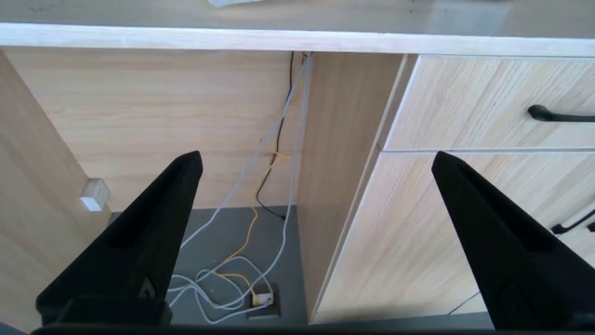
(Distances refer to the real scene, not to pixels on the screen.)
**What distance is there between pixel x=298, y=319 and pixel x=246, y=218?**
The segment joining pixel x=298, y=319 and pixel x=246, y=218 has a length of 16.4 inches.

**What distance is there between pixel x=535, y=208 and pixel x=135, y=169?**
The segment joining pixel x=535, y=208 and pixel x=135, y=169 has a length of 42.7 inches.

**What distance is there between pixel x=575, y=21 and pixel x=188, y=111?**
The segment joining pixel x=575, y=21 and pixel x=188, y=111 has a length of 33.0 inches.

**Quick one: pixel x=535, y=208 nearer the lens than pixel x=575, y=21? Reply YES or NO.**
NO

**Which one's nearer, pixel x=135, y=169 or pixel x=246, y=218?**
Looking at pixel x=135, y=169 and pixel x=246, y=218, the camera sits closer to pixel x=135, y=169.

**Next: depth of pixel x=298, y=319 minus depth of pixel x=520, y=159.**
The camera's distance to pixel x=298, y=319 is greater than its distance to pixel x=520, y=159 by 26.2 inches.

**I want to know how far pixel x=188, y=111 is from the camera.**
The depth of pixel x=188, y=111 is 34.9 inches.

